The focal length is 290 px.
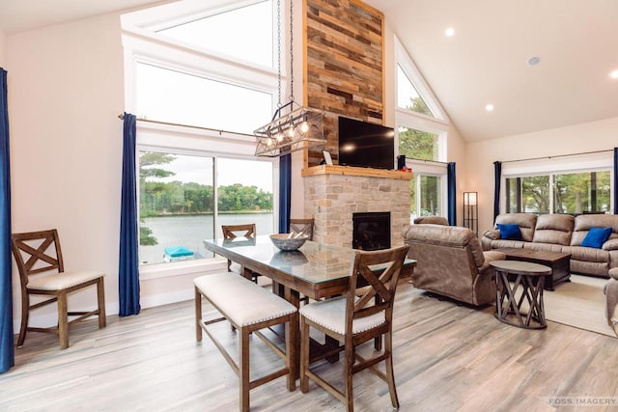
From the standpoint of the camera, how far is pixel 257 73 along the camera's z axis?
4391 mm

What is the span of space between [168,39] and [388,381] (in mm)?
4291

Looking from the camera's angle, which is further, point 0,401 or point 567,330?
point 567,330

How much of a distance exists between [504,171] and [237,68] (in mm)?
6523

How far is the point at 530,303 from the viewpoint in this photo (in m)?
2.89

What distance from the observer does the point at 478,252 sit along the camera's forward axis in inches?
125

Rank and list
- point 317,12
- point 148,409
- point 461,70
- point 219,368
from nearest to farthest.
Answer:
point 148,409 < point 219,368 < point 317,12 < point 461,70

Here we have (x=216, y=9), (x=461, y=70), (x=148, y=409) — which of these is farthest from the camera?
(x=461, y=70)

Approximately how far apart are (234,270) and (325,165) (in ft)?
6.58

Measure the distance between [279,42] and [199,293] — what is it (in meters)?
3.96

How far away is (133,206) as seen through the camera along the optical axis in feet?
10.6

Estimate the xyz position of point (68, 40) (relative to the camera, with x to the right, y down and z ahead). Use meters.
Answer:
(-2.50, -1.72, 3.05)

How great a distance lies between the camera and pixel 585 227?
5.24 metres

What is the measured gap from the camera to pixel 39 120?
2.91m

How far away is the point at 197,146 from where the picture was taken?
12.7 feet

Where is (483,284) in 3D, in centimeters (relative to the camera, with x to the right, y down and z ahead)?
(195, 88, 329)

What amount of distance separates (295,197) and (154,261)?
218 cm

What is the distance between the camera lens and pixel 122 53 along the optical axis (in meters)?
3.34

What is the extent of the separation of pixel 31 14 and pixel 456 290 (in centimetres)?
503

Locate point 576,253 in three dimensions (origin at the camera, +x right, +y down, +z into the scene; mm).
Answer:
(4430, 782, 4855)

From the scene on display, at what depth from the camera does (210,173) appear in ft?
13.4

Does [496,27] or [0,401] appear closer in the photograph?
[0,401]

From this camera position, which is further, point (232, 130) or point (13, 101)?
point (232, 130)
